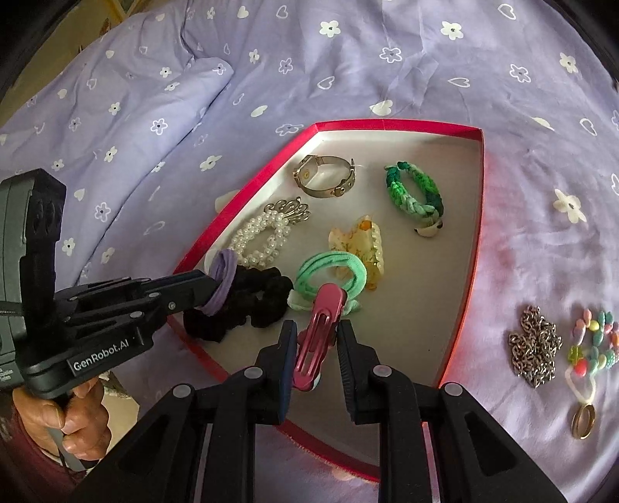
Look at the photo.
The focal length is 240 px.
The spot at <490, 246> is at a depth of 13.1 cm.
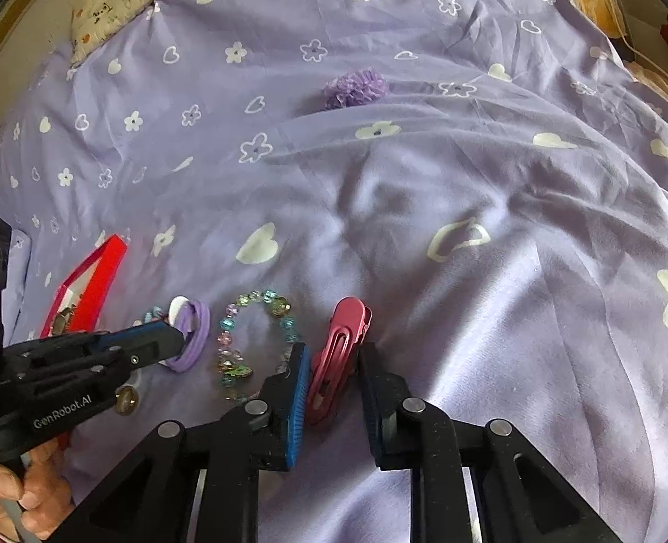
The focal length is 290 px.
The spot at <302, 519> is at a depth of 7.7 cm.
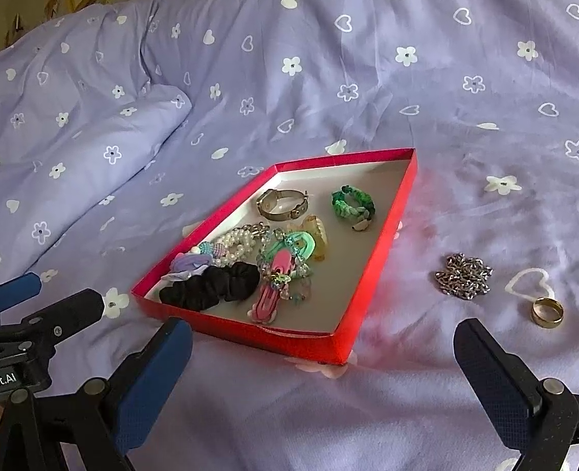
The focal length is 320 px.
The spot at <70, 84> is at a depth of 65.4 cm.
